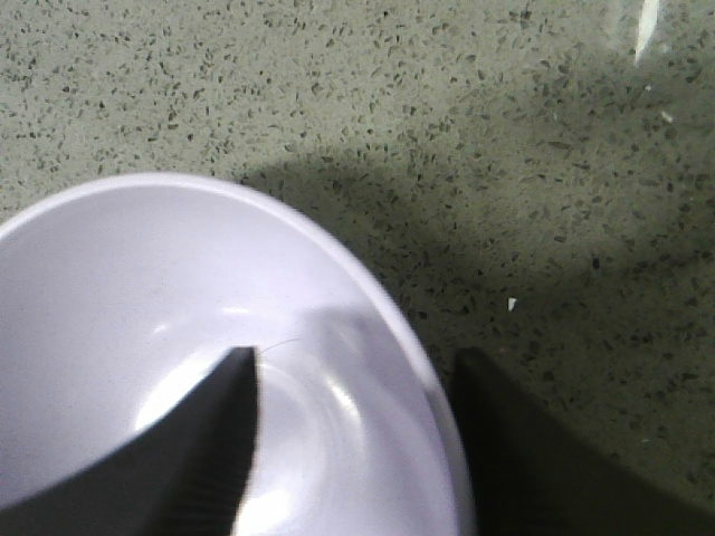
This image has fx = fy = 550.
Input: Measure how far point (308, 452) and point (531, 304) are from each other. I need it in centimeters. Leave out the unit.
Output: 7.1
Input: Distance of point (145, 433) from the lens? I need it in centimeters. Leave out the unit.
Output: 8.0
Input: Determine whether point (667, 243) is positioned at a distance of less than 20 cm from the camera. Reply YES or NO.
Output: YES
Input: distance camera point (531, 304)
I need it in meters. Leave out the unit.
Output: 0.138
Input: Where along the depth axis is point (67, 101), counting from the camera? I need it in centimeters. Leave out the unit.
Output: 19.0
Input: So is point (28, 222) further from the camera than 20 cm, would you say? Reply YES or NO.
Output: NO
